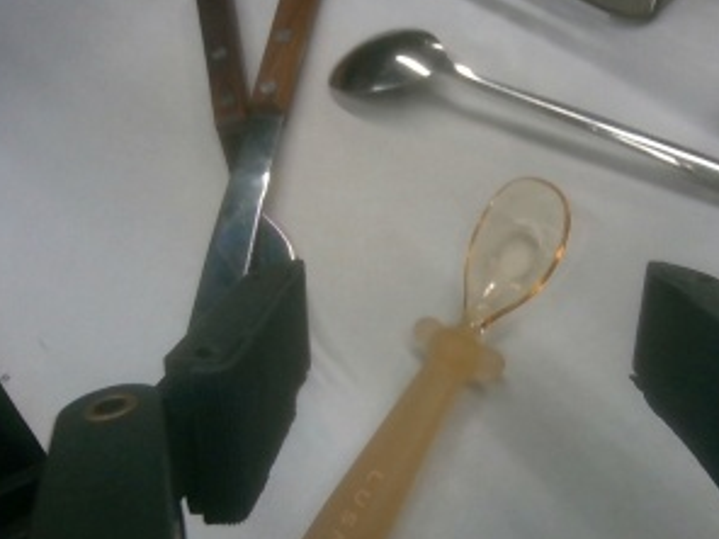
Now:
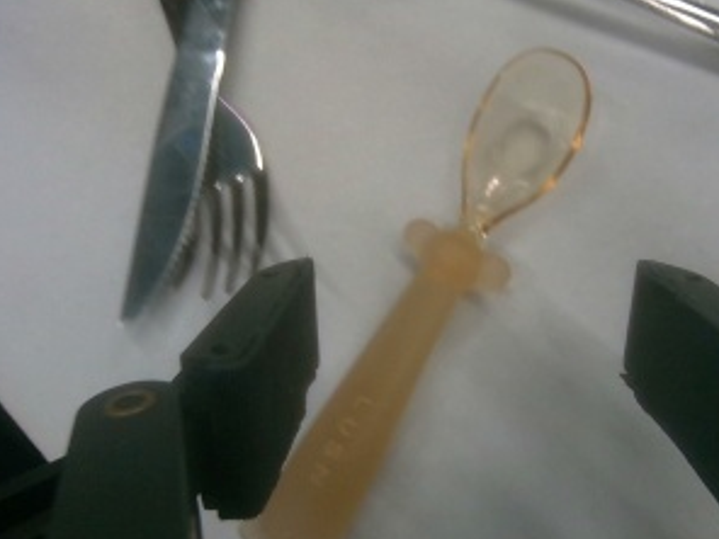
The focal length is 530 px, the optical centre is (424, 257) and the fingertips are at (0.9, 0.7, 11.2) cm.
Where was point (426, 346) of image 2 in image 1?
[432, 427]
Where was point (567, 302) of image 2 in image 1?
[555, 390]
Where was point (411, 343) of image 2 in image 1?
[418, 424]
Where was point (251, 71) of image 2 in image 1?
[290, 191]
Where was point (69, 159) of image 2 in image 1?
[135, 263]
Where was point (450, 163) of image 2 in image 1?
[454, 271]
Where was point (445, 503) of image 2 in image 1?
out of view
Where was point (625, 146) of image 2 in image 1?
[603, 256]
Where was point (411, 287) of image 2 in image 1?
[419, 375]
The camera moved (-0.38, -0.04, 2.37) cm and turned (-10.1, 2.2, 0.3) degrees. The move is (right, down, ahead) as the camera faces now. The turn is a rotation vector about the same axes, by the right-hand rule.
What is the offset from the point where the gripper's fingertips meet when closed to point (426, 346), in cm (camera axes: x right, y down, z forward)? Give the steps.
Match in image 1: (432, 427)
Lens distortion: small
Corrected for the turn = (432, 427) rotated by (10.1, -2.2, -0.3) degrees = (412, 329)
Parallax in y = 329 - 346 = -17 px
Pixels from centre = 329 - 257 = 72 px
Depth = (focal length * move down - pixels from centre * move ahead) / parallax = (530 * (-0.04) - 72 * 2.37) / (-17) = (-21.2 - 170.64) / (-17) = -191.84 / (-17) = 11.3 cm
Right of the camera = (x - centre x) * depth / focal length = (426 - 424) * 11.3 / 530 = 0.0 cm
Down from the camera = (y - centre y) * depth / focal length = (346 - 257) * 11.3 / 530 = 1.9 cm
From the fingertips = (right, down, depth) - fingertips = (0.0, 1.9, 11.3) - (0.9, 0.7, 11.2) = (-0.9, 1.2, 0.1) cm
Between the fingers? maybe
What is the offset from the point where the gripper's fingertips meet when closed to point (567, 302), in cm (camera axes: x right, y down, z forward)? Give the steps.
Match in image 1: (555, 390)
Lens distortion: small
Corrected for the turn = (555, 390) rotated by (10.1, -2.2, -0.3) degrees = (531, 293)
Parallax in x = 531 - 567 = -36 px
Pixels from centre = 531 - 424 = 107 px
Depth = (focal length * move right - pixels from centre * move ahead) / parallax = (530 * (-0.38) - 107 * 2.37) / (-36) = (-201.4 - 253.59) / (-36) = -454.99 / (-36) = 12.6 cm
Right of the camera = (x - centre x) * depth / focal length = (567 - 424) * 12.6 / 530 = 3.4 cm
Down from the camera = (y - centre y) * depth / focal length = (302 - 257) * 12.6 / 530 = 1.1 cm
From the fingertips = (right, down, depth) - fingertips = (3.4, 1.1, 12.6) - (0.9, 0.7, 11.2) = (2.5, 0.4, 1.4) cm
Between the fingers? maybe
